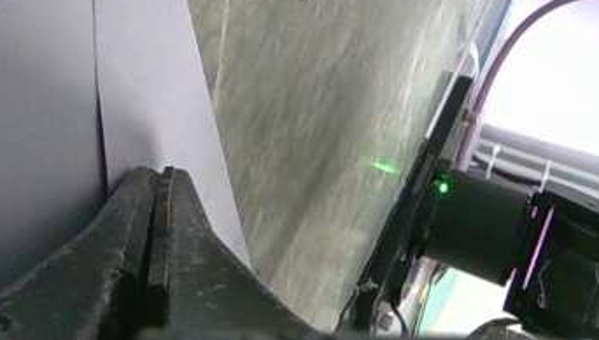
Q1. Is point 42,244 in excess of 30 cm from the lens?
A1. Nope

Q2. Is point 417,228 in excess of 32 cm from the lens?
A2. Yep

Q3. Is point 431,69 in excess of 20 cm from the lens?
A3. Yep

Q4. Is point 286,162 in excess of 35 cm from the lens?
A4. Nope

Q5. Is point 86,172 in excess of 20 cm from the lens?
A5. Nope

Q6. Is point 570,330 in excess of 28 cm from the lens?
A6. Yep

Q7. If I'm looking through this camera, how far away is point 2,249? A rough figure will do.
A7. 12 cm

